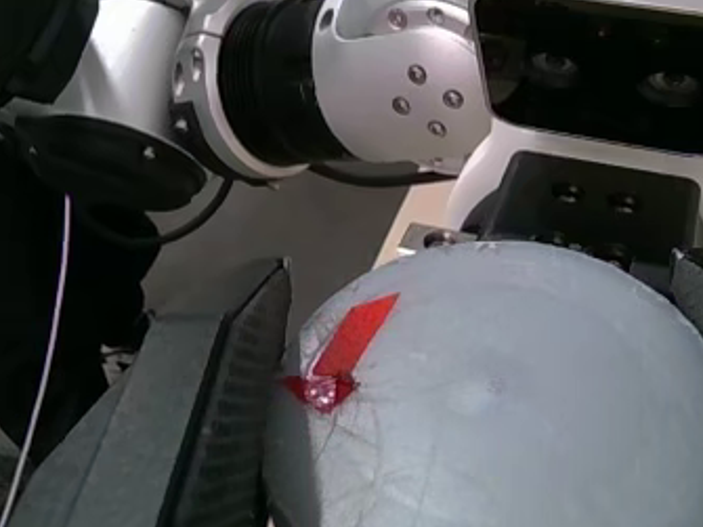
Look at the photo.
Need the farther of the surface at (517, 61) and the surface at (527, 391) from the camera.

The surface at (517, 61) is deeper.

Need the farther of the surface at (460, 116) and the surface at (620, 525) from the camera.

The surface at (460, 116) is deeper.

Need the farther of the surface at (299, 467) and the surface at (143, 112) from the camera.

The surface at (143, 112) is deeper.

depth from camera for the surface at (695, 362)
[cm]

Roughly 8.1 cm.

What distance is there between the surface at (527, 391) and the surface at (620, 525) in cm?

Roughly 1.4 cm in a straight line.

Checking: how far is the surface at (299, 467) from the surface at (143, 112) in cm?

About 22.6 cm apart.

